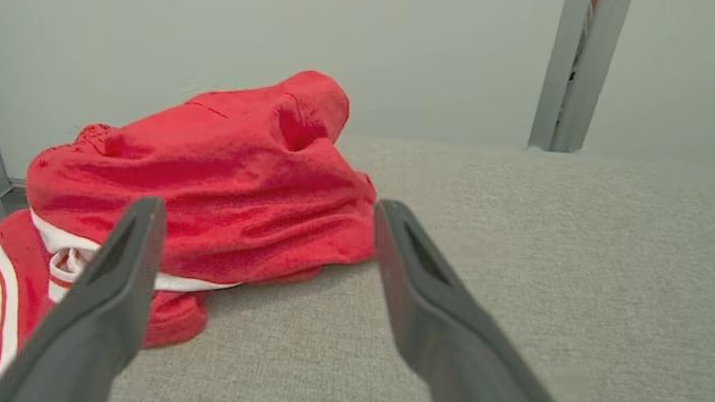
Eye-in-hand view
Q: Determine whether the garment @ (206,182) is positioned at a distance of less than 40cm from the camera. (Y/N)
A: Y.
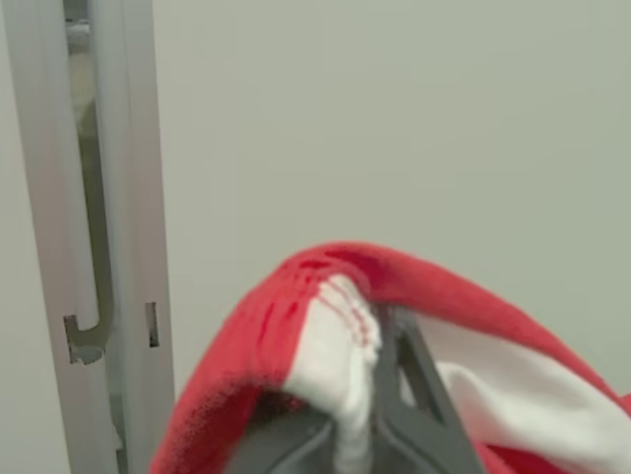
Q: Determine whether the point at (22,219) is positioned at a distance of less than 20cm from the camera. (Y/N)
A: N.
